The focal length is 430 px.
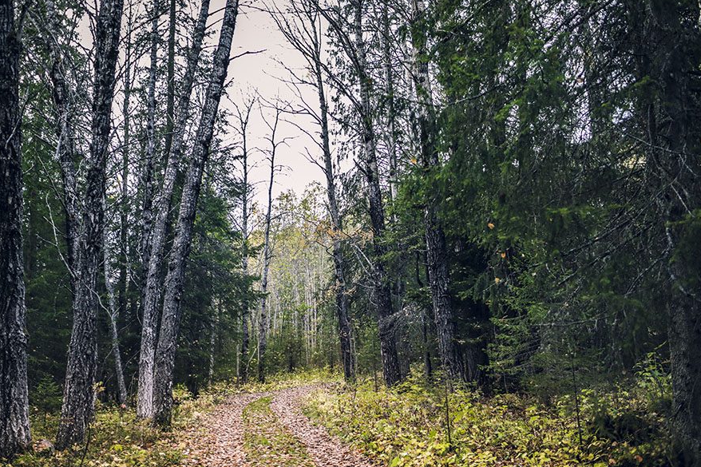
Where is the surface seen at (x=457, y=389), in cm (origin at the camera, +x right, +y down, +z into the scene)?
(232, 338, 929)

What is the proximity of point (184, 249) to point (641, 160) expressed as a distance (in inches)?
354

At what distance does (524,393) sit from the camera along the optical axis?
35.2 ft

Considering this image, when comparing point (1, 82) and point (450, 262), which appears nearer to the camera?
point (1, 82)

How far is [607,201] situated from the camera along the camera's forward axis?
17.5ft

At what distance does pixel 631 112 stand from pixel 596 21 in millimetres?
1106

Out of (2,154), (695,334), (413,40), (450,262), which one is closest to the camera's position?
(695,334)

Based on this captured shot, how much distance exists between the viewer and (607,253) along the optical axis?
16.0 ft

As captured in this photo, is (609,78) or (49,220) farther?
(49,220)

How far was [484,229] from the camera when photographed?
605 centimetres

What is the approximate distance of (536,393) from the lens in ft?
29.0

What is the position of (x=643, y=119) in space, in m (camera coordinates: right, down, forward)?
(3.13, -1.22, 4.70)

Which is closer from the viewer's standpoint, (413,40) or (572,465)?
(572,465)

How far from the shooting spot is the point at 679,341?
461 centimetres

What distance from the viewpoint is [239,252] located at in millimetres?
23803

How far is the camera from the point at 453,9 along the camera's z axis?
608cm

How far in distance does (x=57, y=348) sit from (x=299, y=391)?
420 inches

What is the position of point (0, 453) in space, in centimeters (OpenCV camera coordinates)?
(-455, 286, 536)

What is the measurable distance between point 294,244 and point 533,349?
39778 millimetres

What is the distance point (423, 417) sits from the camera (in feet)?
27.7

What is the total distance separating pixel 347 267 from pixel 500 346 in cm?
1045

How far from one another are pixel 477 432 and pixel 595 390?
254 centimetres

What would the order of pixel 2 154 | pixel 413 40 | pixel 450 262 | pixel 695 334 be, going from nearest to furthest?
pixel 695 334 < pixel 2 154 < pixel 413 40 < pixel 450 262
